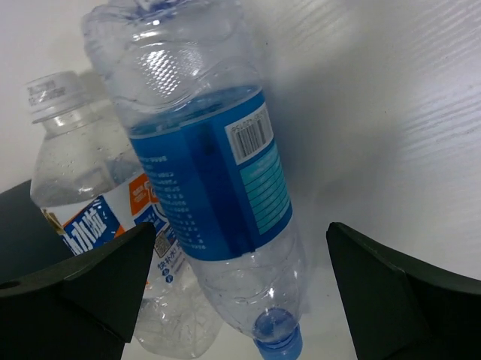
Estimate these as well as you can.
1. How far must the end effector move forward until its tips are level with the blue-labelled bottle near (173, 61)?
19 millimetres more.
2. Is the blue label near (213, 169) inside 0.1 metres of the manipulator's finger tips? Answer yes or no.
Yes.
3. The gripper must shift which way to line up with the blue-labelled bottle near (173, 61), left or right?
Left.
